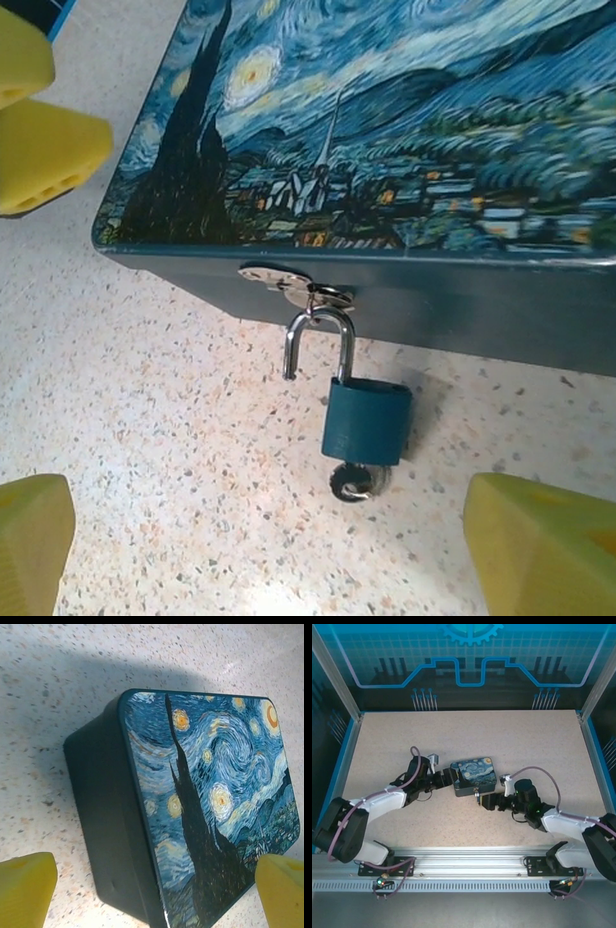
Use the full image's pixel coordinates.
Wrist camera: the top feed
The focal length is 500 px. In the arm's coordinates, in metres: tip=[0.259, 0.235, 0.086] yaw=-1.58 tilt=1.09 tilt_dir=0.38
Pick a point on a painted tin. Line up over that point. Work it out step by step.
Painted tin: pixel (426, 114)
Where the gripper would land: (424, 531)
Offset right in the picture ≈ 0.043 m
Offset up in the picture ≈ 0.073 m
Picture right, in the arm's axes = (cos(yaw), sin(yaw)) = (cos(-1.58), sin(-1.58)) = (-0.009, -1.000)
Picture up, in the arm's axes = (-sin(yaw), cos(yaw)) = (1.000, -0.009)
Move = offset right × picture right + offset up × picture up = 0.043 × (-0.009, -1.000) + 0.073 × (1.000, -0.009) = (0.073, -0.044) m
Goal = tip + move = (0.259, 0.235) + (0.073, -0.044) = (0.332, 0.191) m
Length of the move = √(0.073² + (-0.044)²) = 0.085 m
Lined up before moving (within 0.02 m)? 0.085 ≥ 0.02, so no
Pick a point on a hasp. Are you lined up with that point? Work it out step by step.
Hasp: pixel (277, 278)
Where the gripper would land: (424, 531)
Offset right in the picture ≈ -0.005 m
Offset up in the picture ≈ 0.056 m
Picture right, in the arm's axes = (cos(yaw), sin(yaw)) = (cos(-1.58), sin(-1.58)) = (-0.009, -1.000)
Picture up, in the arm's axes = (-sin(yaw), cos(yaw)) = (1.000, -0.009)
Move = offset right × picture right + offset up × picture up = -0.005 × (-0.009, -1.000) + 0.056 × (1.000, -0.009) = (0.056, 0.004) m
Goal = tip + move = (0.259, 0.235) + (0.056, 0.004) = (0.315, 0.239) m
Length of the move = √(0.056² + 0.004²) = 0.056 m
Lined up (within 0.02 m)? 0.056 ≥ 0.02, so no
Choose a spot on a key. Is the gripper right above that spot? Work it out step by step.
Key: pixel (357, 482)
Where the gripper would land: (424, 531)
Offset right in the picture ≈ -0.016 m
Offset up in the picture ≈ 0.014 m
Picture right, in the arm's axes = (cos(yaw), sin(yaw)) = (cos(-1.58), sin(-1.58)) = (-0.009, -1.000)
Picture up, in the arm's axes = (-sin(yaw), cos(yaw)) = (1.000, -0.009)
Move = offset right × picture right + offset up × picture up = -0.016 × (-0.009, -1.000) + 0.014 × (1.000, -0.009) = (0.014, 0.016) m
Goal = tip + move = (0.259, 0.235) + (0.014, 0.016) = (0.273, 0.251) m
Length of the move = √(0.014² + 0.016²) = 0.021 m
Lined up (within 0.02 m)? 0.021 ≥ 0.02, so no
